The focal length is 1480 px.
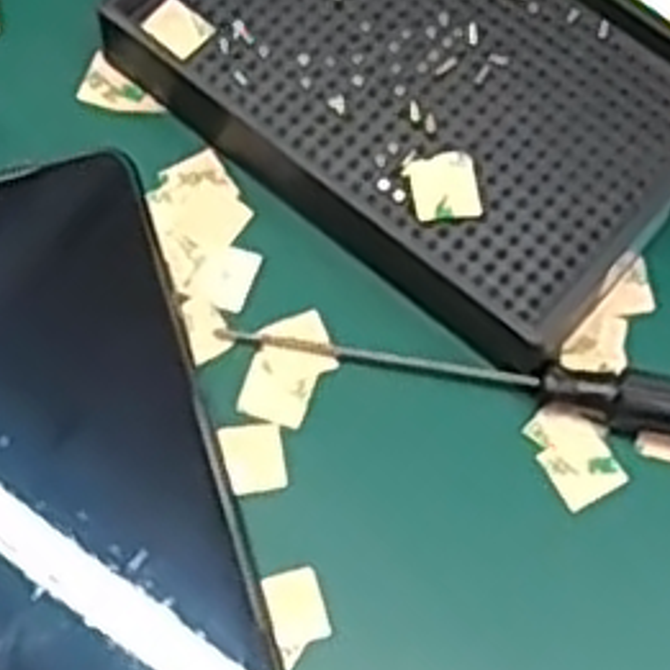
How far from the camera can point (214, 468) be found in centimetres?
32.8

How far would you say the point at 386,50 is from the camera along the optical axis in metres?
0.363

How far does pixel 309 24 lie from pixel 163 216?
0.060 meters

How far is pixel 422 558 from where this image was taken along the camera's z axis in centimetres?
32.9

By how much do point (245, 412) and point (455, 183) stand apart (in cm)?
7.3

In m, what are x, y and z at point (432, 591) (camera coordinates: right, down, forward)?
(0.021, 0.056, 0.326)

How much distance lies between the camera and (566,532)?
331 millimetres

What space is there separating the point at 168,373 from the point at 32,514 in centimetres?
4.2

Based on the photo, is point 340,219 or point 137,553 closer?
point 137,553

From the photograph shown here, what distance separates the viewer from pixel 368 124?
35.6 centimetres

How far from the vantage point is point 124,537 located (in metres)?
0.318

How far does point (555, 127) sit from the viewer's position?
0.356 metres

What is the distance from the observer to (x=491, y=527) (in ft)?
1.088

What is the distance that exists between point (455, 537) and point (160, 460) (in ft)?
0.221

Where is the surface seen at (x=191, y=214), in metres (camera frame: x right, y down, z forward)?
(-0.035, -0.029, 0.358)

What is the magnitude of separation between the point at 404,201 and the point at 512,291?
0.033 meters

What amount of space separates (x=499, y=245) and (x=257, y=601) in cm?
9.8

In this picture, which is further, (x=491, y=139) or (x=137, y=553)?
(x=491, y=139)

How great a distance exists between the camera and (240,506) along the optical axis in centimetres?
32.7

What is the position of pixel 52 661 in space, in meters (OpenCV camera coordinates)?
(-0.057, 0.066, 0.305)
